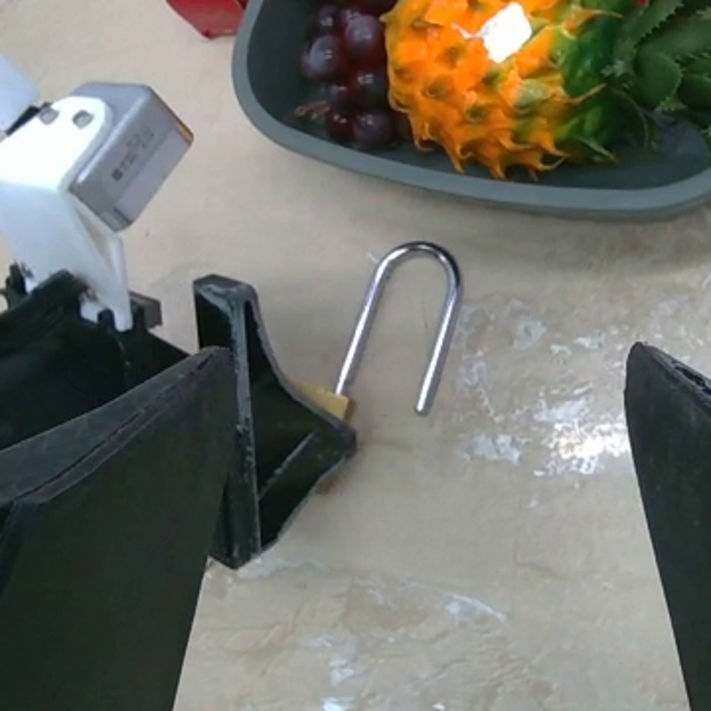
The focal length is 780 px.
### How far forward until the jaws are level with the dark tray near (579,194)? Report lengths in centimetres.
13.1cm.

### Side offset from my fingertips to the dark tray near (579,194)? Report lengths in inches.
2.2in right.

